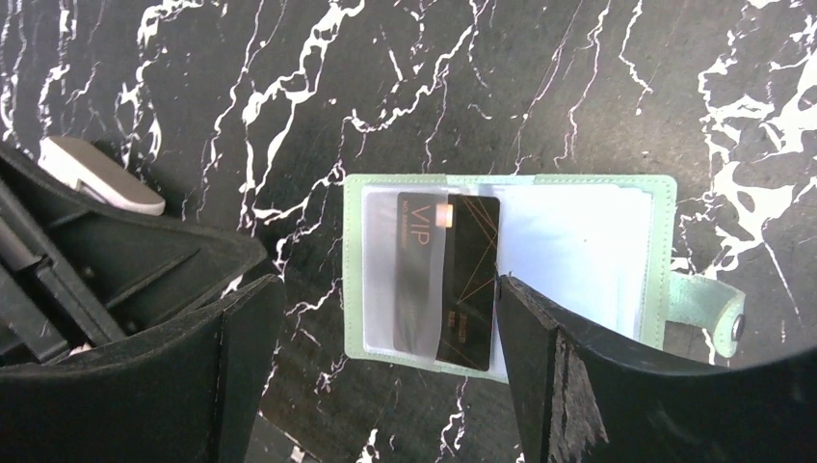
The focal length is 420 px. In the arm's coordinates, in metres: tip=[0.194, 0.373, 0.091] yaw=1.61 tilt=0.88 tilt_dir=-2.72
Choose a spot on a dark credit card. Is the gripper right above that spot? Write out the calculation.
Dark credit card: pixel (469, 274)
Where the gripper would land: (441, 263)
Error right in the picture: about 0.015 m
Error up in the picture: about -0.004 m
Picture right, in the arm's axes = (cos(yaw), sin(yaw)) = (cos(1.61), sin(1.61)) = (-0.039, 0.999)
Picture up, in the arm's axes = (-sin(yaw), cos(yaw)) = (-0.999, -0.039)
Move = error right * picture right + error up * picture up = 0.015 * (-0.039, 0.999) + (-0.004) * (-0.999, -0.039) = (0.003, 0.015) m
Goal = tip + move = (0.194, 0.373) + (0.003, 0.015) = (0.197, 0.388) m
Length of the move = sqrt(0.003^2 + 0.015^2) = 0.015 m
Lined up (within 0.02 m)? 0.015 < 0.02, so yes
